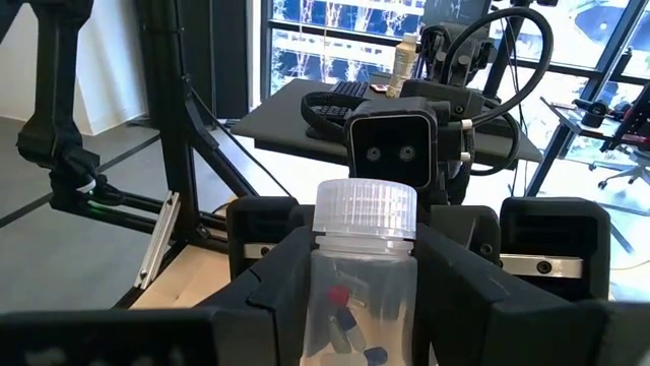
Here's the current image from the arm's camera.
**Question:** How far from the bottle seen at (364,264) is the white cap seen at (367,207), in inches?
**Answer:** approx. 0.6 inches

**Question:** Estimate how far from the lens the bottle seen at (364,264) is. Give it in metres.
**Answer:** approx. 0.089 metres

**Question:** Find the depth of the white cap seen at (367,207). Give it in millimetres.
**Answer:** approx. 92 millimetres

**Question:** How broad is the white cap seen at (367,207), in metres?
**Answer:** approx. 0.016 metres

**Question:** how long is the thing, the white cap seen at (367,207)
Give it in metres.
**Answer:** approx. 0.030 metres

